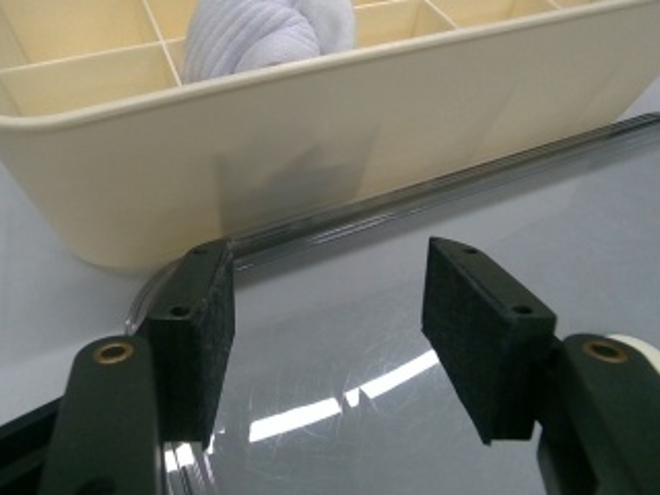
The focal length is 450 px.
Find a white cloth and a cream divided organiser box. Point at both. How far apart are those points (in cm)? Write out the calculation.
White cloth: at (250, 36), depth ≈ 15.0 cm
Cream divided organiser box: at (157, 163), depth ≈ 12.4 cm
Offset in the image plane ≈ 5.3 cm
Depth offset = 15.0 - 12.4 = 2.6 cm
Total distance = √(offset in the image plane² + depth offset²) = √(5.3² + 2.6²) = 5.9 cm
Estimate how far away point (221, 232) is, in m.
0.163
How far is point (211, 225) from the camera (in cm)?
15.8
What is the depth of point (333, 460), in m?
0.134
